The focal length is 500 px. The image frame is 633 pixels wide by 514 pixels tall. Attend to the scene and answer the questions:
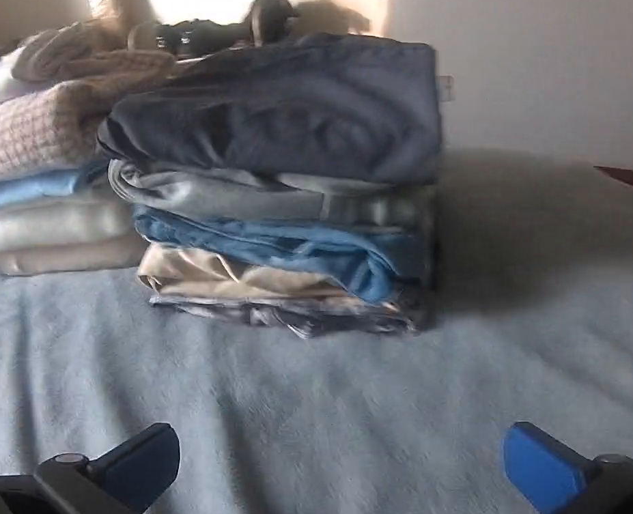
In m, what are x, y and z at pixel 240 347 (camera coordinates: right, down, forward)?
(-0.055, 0.065, 0.365)

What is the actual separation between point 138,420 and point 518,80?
4.409 feet

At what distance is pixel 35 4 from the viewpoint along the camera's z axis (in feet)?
5.124

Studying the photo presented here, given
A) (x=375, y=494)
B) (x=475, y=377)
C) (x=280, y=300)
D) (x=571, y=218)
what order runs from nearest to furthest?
(x=375, y=494) → (x=475, y=377) → (x=280, y=300) → (x=571, y=218)

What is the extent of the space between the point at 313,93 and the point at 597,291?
10.45 inches

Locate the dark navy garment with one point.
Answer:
[293,112]

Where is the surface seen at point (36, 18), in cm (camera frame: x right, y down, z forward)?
(-106.5, -93.2, 159.2)

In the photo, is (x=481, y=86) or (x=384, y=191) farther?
(x=481, y=86)

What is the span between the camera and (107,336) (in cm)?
39.9

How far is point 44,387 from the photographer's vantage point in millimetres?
361

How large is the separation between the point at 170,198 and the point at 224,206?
1.63 inches

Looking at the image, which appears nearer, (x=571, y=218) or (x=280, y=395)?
(x=280, y=395)

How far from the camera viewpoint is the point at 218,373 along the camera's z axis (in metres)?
0.346

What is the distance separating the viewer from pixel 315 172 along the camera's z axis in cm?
31.5

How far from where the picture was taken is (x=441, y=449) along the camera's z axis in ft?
0.889

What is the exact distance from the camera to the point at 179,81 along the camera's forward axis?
0.410 m

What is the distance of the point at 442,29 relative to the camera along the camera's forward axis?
1.302m

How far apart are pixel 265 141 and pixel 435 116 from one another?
0.109 metres
